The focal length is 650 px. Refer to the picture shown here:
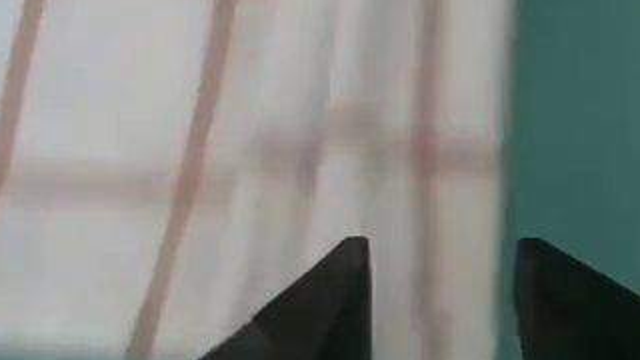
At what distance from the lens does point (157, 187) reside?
17.9 centimetres

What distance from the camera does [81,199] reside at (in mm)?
181

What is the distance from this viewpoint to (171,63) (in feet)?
0.601

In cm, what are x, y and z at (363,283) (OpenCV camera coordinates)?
(0.6, 1.4, 9.0)

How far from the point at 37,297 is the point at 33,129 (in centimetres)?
4.6

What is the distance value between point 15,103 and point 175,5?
0.052 metres

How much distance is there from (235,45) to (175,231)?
53 mm

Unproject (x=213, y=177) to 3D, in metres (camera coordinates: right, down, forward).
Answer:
(-0.028, -0.001, 0.176)

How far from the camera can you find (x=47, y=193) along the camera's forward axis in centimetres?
18.3

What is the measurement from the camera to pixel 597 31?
0.173m

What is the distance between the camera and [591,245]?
0.165m

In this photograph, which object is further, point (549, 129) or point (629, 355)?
point (549, 129)

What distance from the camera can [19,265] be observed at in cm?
18.1

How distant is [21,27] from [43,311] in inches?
3.14

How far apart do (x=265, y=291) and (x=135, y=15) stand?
0.087 m

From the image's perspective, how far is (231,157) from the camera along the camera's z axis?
17.6 cm

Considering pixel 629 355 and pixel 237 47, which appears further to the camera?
pixel 237 47

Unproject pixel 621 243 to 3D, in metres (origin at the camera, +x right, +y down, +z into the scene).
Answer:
(0.079, 0.017, 0.164)

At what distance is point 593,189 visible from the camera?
0.547 feet

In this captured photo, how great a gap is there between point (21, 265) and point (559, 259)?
145 millimetres
